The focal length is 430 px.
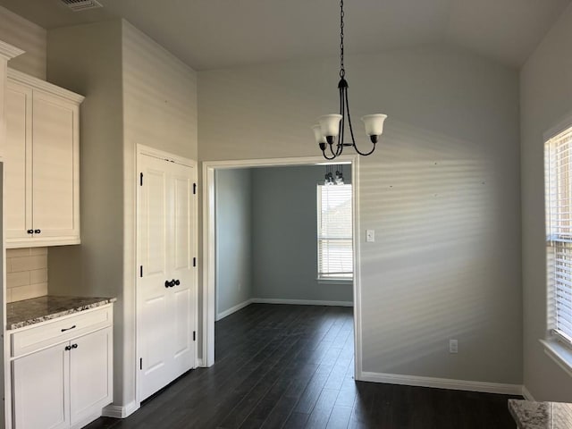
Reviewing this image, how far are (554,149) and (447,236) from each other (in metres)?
1.15

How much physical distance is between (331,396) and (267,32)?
3.10m

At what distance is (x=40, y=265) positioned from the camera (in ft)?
11.2

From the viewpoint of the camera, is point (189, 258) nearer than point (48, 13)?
No

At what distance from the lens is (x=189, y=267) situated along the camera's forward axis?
14.1 ft

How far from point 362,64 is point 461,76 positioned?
890 millimetres

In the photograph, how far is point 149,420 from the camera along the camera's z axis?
10.6 feet

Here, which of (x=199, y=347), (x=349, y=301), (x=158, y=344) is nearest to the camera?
(x=158, y=344)

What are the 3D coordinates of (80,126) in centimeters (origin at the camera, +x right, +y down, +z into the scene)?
(-162, -70, 343)

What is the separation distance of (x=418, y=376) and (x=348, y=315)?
2.98 meters

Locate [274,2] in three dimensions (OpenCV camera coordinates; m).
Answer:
(-0.08, -1.52, 3.11)

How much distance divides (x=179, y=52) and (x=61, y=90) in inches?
48.4

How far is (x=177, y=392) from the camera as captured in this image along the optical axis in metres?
3.75

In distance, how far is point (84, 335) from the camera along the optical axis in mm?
3033

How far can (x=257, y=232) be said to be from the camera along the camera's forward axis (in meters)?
8.05

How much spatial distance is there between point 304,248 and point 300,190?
3.46 ft

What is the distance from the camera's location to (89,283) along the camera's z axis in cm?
339

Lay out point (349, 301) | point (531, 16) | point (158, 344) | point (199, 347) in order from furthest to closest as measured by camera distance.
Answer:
point (349, 301), point (199, 347), point (158, 344), point (531, 16)

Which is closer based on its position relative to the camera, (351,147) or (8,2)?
(8,2)

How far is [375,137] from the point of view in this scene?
8.79 feet

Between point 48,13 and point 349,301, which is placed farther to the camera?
point 349,301

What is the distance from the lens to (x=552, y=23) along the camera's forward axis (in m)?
2.82

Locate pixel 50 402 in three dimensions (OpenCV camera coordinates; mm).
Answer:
(-1489, 1189, 2740)
